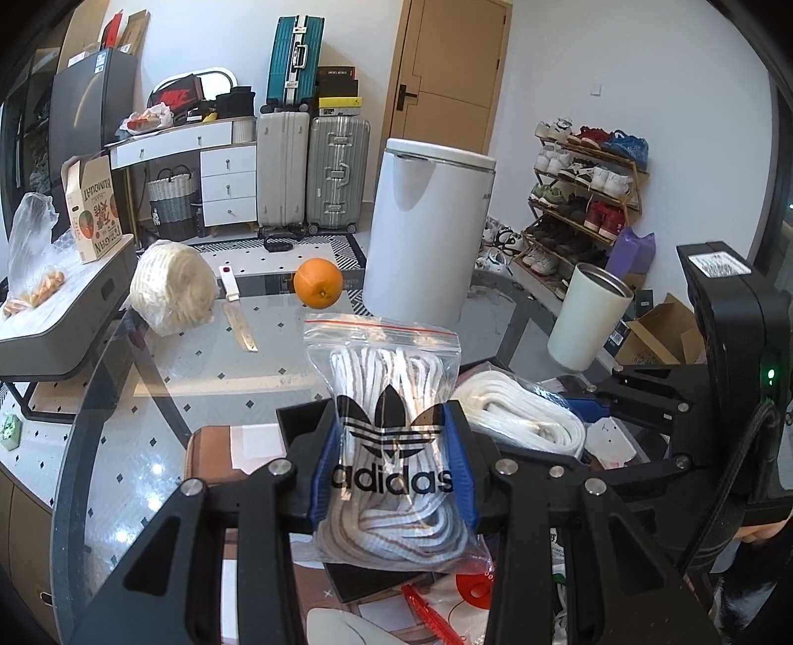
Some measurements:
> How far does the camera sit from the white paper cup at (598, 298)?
283 mm
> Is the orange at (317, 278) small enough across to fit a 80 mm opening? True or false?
True
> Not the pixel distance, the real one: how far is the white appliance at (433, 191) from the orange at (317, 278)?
170 mm
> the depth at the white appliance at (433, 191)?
287 mm
